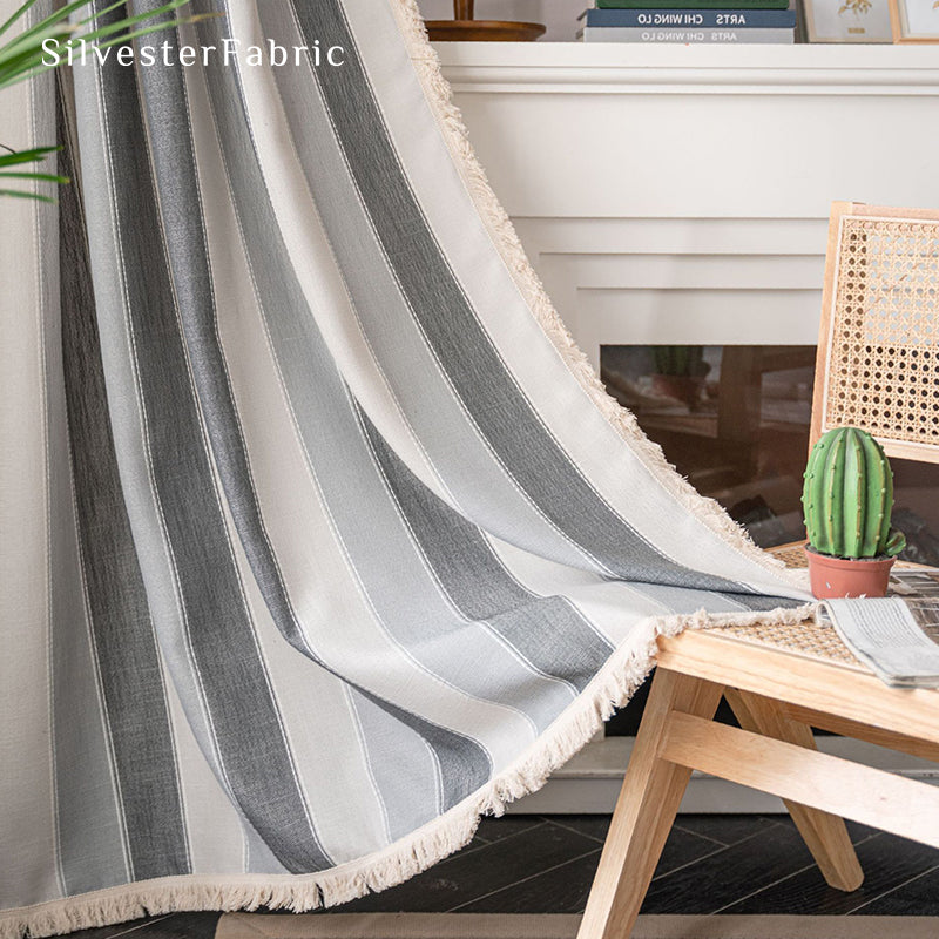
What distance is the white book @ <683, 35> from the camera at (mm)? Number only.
2302

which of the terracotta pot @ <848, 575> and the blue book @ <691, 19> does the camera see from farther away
blue book

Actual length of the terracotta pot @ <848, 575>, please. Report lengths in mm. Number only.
90

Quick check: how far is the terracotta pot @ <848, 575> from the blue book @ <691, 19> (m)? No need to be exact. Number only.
0.83

